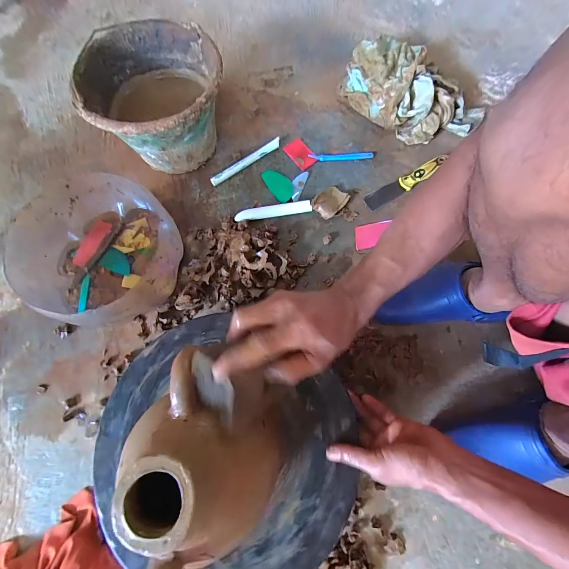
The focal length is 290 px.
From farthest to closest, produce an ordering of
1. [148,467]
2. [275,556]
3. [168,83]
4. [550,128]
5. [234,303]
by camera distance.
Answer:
[168,83]
[234,303]
[275,556]
[148,467]
[550,128]

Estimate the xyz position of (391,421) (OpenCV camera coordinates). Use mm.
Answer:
(151, 193, 411)

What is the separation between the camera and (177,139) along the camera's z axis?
1.699ft

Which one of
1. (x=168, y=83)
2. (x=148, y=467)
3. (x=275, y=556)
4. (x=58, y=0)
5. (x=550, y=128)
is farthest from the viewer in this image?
(x=58, y=0)

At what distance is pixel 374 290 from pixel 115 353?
45.5cm

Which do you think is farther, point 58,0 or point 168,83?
point 58,0

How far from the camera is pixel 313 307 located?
0.973 ft

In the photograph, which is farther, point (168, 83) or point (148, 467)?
point (168, 83)

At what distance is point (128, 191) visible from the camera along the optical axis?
532 mm

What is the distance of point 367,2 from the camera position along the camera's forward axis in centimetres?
77.7

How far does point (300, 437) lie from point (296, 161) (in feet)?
1.72

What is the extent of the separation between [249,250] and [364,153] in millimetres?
326

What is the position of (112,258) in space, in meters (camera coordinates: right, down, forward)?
(-0.319, -0.047, 0.541)

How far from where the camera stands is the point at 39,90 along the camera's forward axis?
0.72m

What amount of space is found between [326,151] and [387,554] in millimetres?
702

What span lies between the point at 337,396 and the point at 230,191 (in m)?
0.45

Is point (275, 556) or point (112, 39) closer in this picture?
point (275, 556)

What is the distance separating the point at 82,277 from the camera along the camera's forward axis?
0.53m

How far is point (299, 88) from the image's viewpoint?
0.67 metres

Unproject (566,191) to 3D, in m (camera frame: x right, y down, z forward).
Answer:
(0.121, -0.040, 0.126)

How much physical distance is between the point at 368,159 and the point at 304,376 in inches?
19.82

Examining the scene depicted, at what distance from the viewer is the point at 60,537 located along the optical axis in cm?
41.2

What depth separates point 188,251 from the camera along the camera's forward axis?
0.56m
